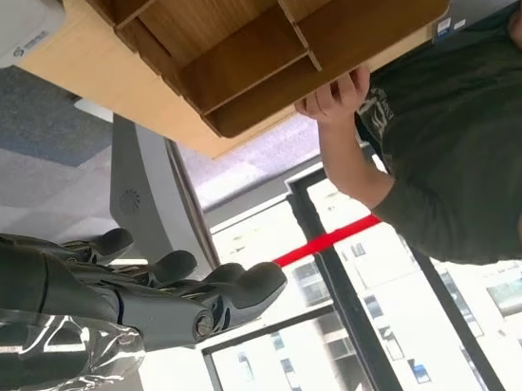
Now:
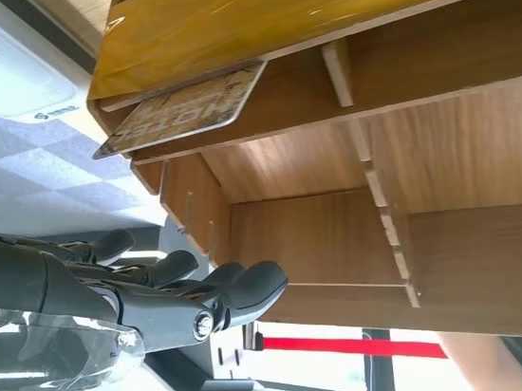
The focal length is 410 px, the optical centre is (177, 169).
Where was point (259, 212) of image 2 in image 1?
[203, 64]
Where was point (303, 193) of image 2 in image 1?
[227, 36]
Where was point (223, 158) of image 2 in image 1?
[167, 30]
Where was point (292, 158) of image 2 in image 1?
[212, 9]
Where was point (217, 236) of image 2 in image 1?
[183, 87]
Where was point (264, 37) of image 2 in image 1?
out of view
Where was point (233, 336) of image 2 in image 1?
hidden
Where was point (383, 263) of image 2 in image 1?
[291, 46]
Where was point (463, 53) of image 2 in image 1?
out of view
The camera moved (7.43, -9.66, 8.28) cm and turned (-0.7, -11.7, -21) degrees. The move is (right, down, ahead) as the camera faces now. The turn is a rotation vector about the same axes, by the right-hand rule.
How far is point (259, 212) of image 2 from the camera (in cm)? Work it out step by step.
In image 1: (203, 64)
Lens distortion: small
With the camera's turn undone = (203, 64) rotated by (0.7, 11.7, 21) degrees = (327, 87)
Disparity in y = 87 − 212 = -125 px
Pixels from centre = 87 − 169 = -82 px
Depth = (focal length × move down − pixels from centre × move ahead) ÷ disparity = (410 × (-9.66) − (-82) × 8.28) ÷ (-125) = (-3960.6 − (-678.96)) ÷ (-125) = -3281.64 ÷ (-125) = 26.3 cm
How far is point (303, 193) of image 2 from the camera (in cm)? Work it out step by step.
In image 1: (227, 36)
Lens distortion: small
With the camera's turn undone = (227, 36) rotated by (0.7, 11.7, 21) degrees = (363, 67)
Disparity in y = 67 − 193 = -126 px
Pixels from centre = 67 − 169 = -102 px
Depth = (focal length × move down − pixels from centre × move ahead) ÷ disparity = (410 × (-9.66) − (-102) × 8.28) ÷ (-126) = (-3960.6 − (-844.56)) ÷ (-126) = -3116.04 ÷ (-126) = 24.7 cm
